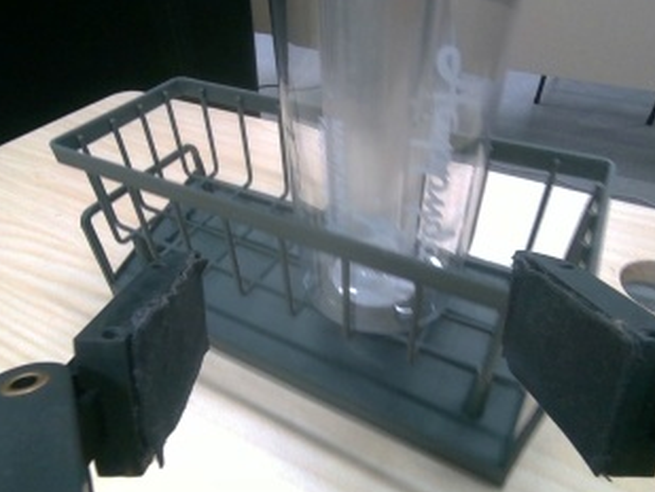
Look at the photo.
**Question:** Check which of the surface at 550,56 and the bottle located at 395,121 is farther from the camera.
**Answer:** surface at 550,56

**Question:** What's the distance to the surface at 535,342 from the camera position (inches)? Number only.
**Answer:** 3.5

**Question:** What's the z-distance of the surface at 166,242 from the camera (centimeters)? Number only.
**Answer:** 27.3

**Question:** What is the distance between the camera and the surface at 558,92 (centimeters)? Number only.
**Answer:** 201.1

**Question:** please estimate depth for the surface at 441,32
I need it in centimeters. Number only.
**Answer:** 12.3

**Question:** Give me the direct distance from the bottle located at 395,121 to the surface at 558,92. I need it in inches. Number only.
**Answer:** 86.8

